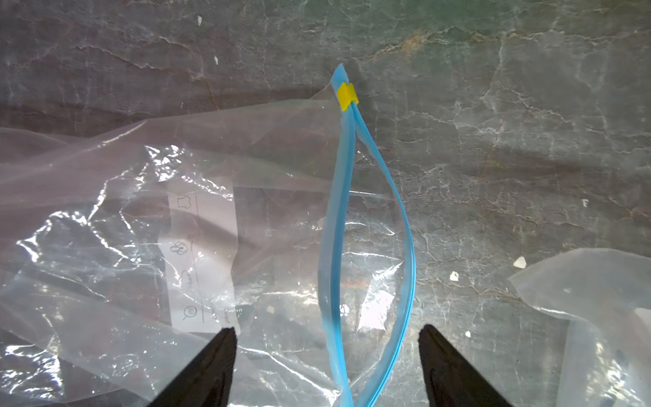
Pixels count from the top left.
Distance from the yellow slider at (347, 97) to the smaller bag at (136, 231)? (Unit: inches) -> 7.2 inches.
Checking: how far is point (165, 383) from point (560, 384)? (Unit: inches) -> 12.3 inches.
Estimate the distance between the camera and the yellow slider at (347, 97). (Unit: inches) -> 6.1 inches.
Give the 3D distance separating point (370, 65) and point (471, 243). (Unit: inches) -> 5.6 inches.
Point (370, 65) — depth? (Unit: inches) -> 6.7 inches.
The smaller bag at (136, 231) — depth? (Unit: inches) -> 7.3 inches.
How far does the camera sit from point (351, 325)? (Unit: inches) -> 7.4 inches.
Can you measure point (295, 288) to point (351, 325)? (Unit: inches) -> 2.0 inches.
